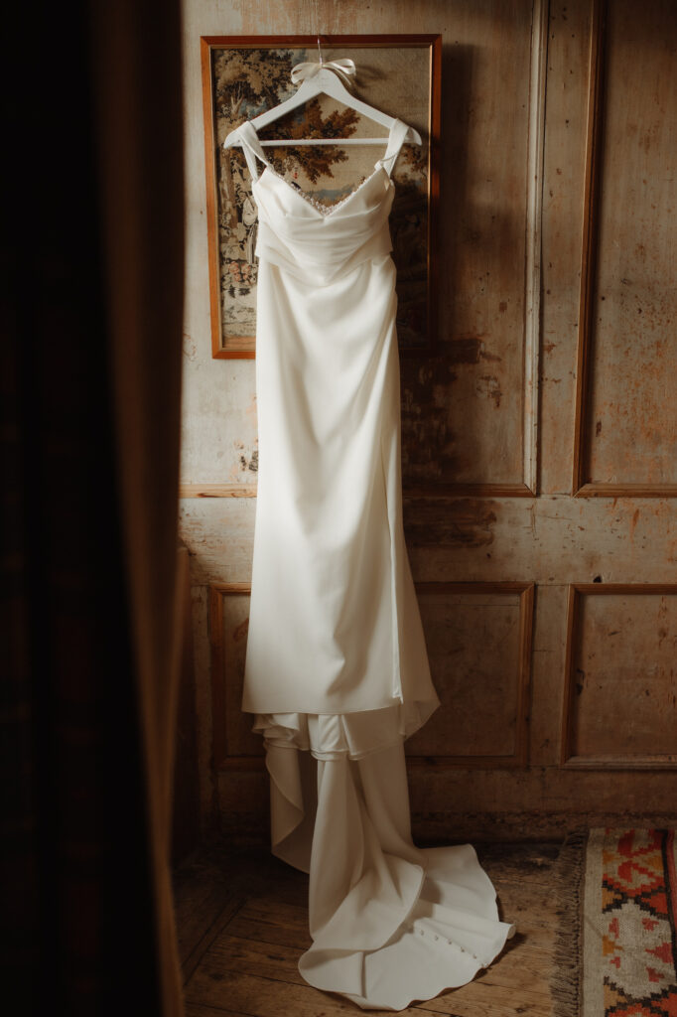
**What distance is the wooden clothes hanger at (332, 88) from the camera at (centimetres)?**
200.4 cm

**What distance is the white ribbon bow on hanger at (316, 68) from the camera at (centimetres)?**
200.4 cm

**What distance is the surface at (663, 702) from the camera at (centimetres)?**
228.8 cm

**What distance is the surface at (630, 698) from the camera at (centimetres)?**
228.8 cm

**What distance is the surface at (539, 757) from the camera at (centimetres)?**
230.1 cm

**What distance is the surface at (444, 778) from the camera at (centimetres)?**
230.4 cm

